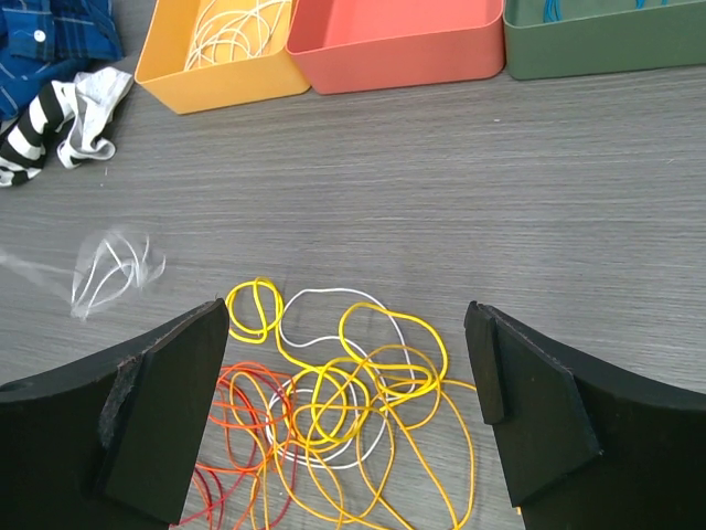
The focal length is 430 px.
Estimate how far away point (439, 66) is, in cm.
35.6
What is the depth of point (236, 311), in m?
0.382
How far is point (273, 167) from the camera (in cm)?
41.7
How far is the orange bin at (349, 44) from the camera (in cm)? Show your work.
Real size: about 18.4 cm
Opposite edges: (287, 46), (503, 46)
Size in pixels = 503 - 287 = 216 px
Depth = focal length * real size / size in pixels = 430 * 18.4 / 216 = 36.6 cm
